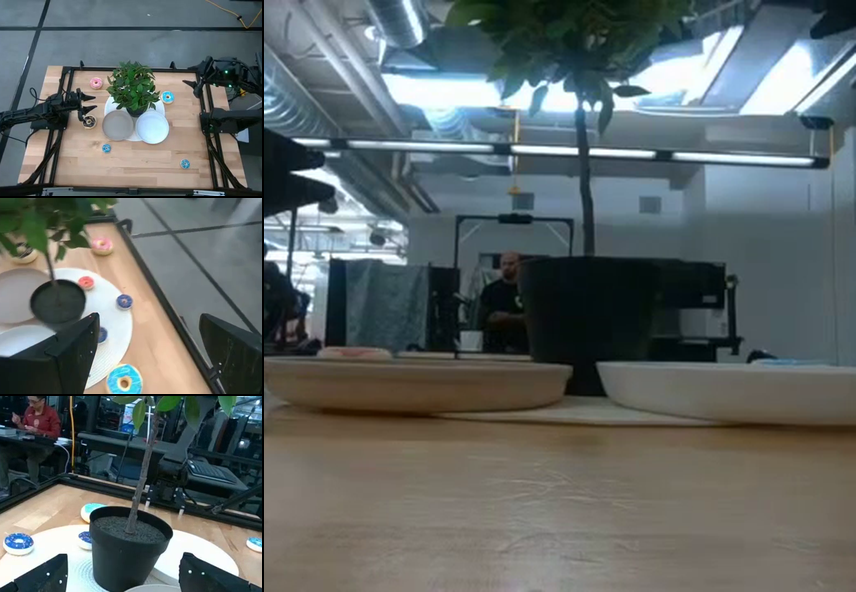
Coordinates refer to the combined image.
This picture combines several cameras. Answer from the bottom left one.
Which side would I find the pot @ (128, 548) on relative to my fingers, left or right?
right

